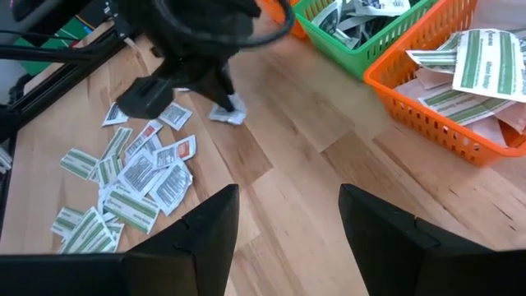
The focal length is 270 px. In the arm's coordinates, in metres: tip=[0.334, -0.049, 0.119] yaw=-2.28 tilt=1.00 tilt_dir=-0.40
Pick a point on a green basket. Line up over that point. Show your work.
Green basket: pixel (357, 58)
Spot straight below the gripper: (351, 251)
Error right in the image ~ 0.040 m
Error up in the image ~ 0.147 m
Image right, in the arm's axes = (cos(yaw), sin(yaw)) = (cos(-2.28), sin(-2.28)) = (-0.651, -0.759)
Image up, in the arm's axes = (-sin(yaw), cos(yaw)) = (0.759, -0.651)
Move = error right * image right + error up * image up = 0.040 * (-0.651, -0.759) + 0.147 * (0.759, -0.651) = (0.086, -0.126) m
New position = tip + move = (0.334, -0.049) + (0.086, -0.126) = (0.420, -0.175) m
Distance to move = sqrt(0.086**2 + (-0.126)**2) = 0.153 m
Lined up before moving (within 0.02 m)? 0.153 >= 0.02, so no
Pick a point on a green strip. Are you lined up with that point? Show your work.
Green strip: pixel (125, 200)
Spot straight below the gripper: (351, 251)
Error right in the image ~ -0.257 m
Error up in the image ~ 0.078 m
Image right, in the arm's axes = (cos(yaw), sin(yaw)) = (cos(-2.28), sin(-2.28)) = (-0.651, -0.759)
Image up, in the arm's axes = (-sin(yaw), cos(yaw)) = (0.759, -0.651)
Move = error right * image right + error up * image up = -0.257 * (-0.651, -0.759) + 0.078 * (0.759, -0.651) = (0.227, 0.144) m
New position = tip + move = (0.334, -0.049) + (0.227, 0.144) = (0.561, 0.095) m
Distance to move = sqrt(0.227**2 + 0.144**2) = 0.269 m
Lined up (within 0.02 m)? 0.269 >= 0.02, so no
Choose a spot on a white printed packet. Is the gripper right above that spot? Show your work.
White printed packet: pixel (179, 150)
Spot straight below the gripper: (351, 251)
Error right in the image ~ -0.187 m
Error up in the image ~ 0.133 m
Image right, in the arm's axes = (cos(yaw), sin(yaw)) = (cos(-2.28), sin(-2.28)) = (-0.651, -0.759)
Image up, in the arm's axes = (-sin(yaw), cos(yaw)) = (0.759, -0.651)
Move = error right * image right + error up * image up = -0.187 * (-0.651, -0.759) + 0.133 * (0.759, -0.651) = (0.223, 0.055) m
New position = tip + move = (0.334, -0.049) + (0.223, 0.055) = (0.557, 0.006) m
Distance to move = sqrt(0.223**2 + 0.055**2) = 0.230 m
Lined up (within 0.02 m)? 0.230 >= 0.02, so no
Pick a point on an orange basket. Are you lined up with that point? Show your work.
Orange basket: pixel (446, 20)
Spot straight below the gripper: (351, 251)
Error right in the image ~ 0.117 m
Error up in the image ~ 0.170 m
Image right, in the arm's axes = (cos(yaw), sin(yaw)) = (cos(-2.28), sin(-2.28)) = (-0.651, -0.759)
Image up, in the arm's axes = (-sin(yaw), cos(yaw)) = (0.759, -0.651)
Move = error right * image right + error up * image up = 0.117 * (-0.651, -0.759) + 0.170 * (0.759, -0.651) = (0.053, -0.199) m
New position = tip + move = (0.334, -0.049) + (0.053, -0.199) = (0.387, -0.248) m
Distance to move = sqrt(0.053**2 + (-0.199)**2) = 0.206 m
Lined up (within 0.02 m)? 0.206 >= 0.02, so no
